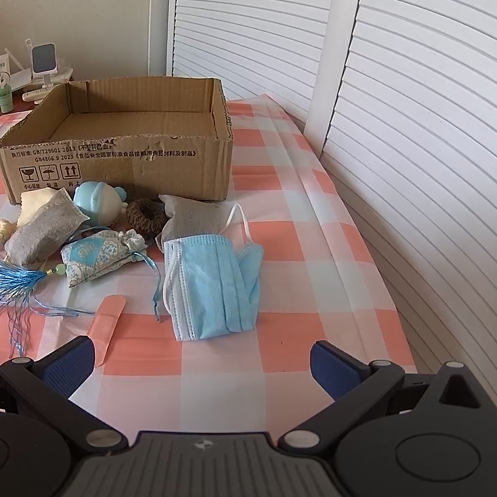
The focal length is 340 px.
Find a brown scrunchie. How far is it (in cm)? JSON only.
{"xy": [146, 216], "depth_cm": 33.3}
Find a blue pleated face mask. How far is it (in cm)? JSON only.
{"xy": [211, 289], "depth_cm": 24.3}
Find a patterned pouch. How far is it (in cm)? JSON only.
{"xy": [88, 258], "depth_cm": 27.0}
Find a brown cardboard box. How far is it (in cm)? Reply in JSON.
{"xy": [151, 136], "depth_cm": 29.7}
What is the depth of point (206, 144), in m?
0.307
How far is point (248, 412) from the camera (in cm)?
20.7
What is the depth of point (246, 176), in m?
0.399
